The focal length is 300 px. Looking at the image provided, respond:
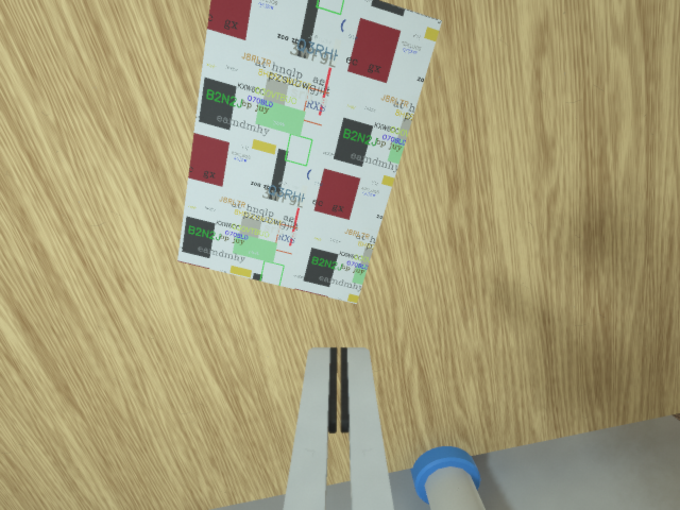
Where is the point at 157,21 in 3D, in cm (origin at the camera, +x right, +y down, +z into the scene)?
(-16.9, -21.6, 27.8)

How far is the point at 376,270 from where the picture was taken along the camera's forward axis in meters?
0.345

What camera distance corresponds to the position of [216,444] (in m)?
0.408

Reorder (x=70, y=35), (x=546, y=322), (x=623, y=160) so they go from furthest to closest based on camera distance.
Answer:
(x=546, y=322), (x=623, y=160), (x=70, y=35)

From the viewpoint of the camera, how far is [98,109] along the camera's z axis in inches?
11.67

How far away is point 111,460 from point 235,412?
0.634 feet

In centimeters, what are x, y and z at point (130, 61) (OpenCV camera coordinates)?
(-20.0, -18.5, 28.6)

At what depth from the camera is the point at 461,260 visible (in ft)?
1.129

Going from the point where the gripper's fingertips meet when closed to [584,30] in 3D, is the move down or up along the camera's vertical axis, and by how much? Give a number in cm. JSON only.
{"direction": "up", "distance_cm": 24.3}

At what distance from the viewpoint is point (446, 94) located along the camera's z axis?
298mm

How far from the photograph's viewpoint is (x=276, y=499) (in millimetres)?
495

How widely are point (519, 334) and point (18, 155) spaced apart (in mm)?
587

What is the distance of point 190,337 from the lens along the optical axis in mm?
364

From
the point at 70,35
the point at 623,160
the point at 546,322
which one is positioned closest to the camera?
the point at 70,35

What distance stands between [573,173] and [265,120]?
1.076ft

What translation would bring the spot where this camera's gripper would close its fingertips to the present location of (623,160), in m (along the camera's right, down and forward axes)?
(0.300, -0.130, 0.224)

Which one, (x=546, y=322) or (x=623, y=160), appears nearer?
(x=623, y=160)

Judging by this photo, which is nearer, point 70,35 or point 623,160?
point 70,35

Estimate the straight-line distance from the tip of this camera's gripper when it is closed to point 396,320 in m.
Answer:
0.282

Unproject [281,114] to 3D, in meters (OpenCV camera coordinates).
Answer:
(-0.059, -0.141, 0.300)

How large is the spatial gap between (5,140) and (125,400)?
0.319m

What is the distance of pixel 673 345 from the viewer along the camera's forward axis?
14.89 inches

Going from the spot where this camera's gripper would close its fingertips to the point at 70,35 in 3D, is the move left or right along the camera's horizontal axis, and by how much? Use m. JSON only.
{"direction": "left", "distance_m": 0.250}

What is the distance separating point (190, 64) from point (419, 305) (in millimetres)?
347

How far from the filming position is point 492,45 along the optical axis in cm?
28.7

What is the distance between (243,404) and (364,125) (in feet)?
1.211
